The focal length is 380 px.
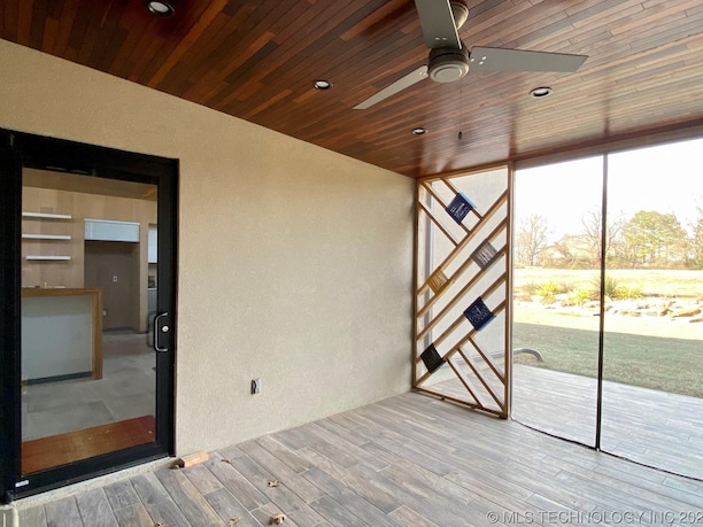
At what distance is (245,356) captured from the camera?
3300 millimetres

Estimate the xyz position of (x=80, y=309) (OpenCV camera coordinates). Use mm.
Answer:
(-1897, 321, 2651)

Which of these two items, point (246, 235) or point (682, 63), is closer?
point (682, 63)

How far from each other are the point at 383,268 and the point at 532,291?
2.18 m

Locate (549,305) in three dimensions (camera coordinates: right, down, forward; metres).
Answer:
(2.79, 0.60, 5.39)

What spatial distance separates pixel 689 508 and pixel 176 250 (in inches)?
156

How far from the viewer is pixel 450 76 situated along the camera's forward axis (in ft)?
5.51

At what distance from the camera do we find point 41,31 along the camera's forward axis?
7.02 ft

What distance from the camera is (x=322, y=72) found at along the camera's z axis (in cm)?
235

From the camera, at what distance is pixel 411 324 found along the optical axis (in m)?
4.82

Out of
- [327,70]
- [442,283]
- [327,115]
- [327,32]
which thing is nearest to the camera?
[327,32]

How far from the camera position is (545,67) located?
1.67 metres

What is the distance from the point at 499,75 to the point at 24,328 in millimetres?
3333

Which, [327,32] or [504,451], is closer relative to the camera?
[327,32]

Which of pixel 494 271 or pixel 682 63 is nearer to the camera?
pixel 682 63

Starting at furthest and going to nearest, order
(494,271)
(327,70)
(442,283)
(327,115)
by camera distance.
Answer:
(494,271) → (442,283) → (327,115) → (327,70)

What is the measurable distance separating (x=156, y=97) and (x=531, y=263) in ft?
14.9

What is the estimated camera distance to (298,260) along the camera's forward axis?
366 centimetres

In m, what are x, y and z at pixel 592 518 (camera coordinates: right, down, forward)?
(1.49, 1.58, 2.38)

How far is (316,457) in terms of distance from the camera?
310cm

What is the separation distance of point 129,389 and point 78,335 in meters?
0.54

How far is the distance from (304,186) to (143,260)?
1581 millimetres

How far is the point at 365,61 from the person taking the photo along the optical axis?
2198 millimetres
